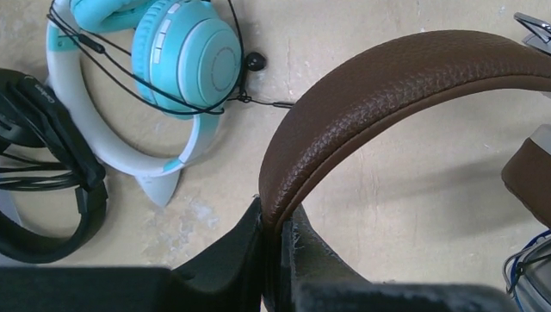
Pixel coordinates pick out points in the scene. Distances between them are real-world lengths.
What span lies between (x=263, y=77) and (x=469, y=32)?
21.4cm

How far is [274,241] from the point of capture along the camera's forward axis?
105 millimetres

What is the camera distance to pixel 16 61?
1.288 feet

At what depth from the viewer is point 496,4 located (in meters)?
0.245

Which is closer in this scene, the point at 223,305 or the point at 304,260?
the point at 223,305

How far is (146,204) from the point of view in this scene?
378 mm

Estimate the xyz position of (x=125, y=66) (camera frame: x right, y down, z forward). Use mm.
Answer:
(-140, -84, 353)

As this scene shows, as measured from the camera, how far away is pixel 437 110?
0.897 feet

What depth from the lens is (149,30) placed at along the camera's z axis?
0.828ft

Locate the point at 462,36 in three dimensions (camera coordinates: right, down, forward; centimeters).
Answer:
(5.8, -3.7, 10.9)

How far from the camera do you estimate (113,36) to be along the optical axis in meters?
0.349

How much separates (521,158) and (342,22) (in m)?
0.170

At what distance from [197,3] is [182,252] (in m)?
0.236

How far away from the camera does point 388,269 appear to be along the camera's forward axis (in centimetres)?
31.3

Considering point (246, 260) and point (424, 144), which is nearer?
point (246, 260)

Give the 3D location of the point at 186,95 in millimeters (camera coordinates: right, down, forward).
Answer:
(-62, -42, 261)

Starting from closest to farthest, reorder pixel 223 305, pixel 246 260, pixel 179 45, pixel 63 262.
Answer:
pixel 223 305, pixel 246 260, pixel 179 45, pixel 63 262

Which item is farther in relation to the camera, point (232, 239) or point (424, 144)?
point (424, 144)

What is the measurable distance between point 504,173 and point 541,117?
0.392 ft

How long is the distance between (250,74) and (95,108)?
6.54 inches

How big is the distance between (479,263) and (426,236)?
0.151ft

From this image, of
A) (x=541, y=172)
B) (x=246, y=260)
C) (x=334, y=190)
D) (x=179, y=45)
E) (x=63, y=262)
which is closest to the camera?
(x=246, y=260)

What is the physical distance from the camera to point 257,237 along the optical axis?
3.96 inches
